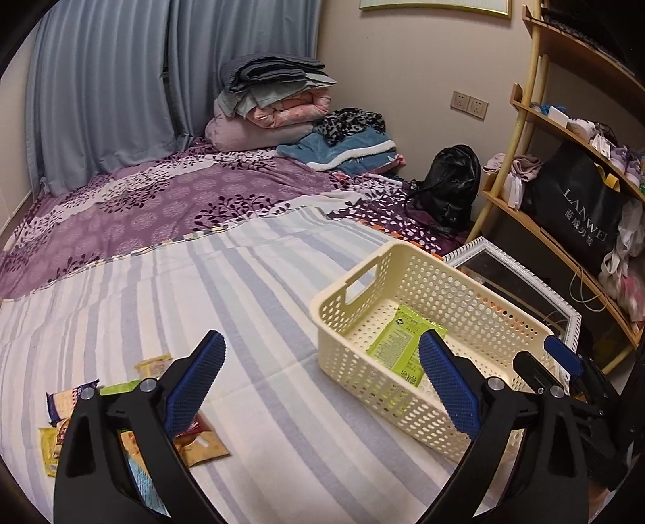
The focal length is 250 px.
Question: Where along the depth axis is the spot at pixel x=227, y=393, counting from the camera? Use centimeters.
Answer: 24.5 centimeters.

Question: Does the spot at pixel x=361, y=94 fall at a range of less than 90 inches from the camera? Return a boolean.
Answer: True

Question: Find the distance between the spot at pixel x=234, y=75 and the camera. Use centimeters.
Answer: 84.9 centimeters.

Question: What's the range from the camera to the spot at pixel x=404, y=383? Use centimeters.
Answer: 17.2 centimeters.

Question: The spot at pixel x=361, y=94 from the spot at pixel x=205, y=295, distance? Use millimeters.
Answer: 1359 millimeters.

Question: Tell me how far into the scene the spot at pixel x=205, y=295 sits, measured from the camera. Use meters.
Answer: 0.368 meters.

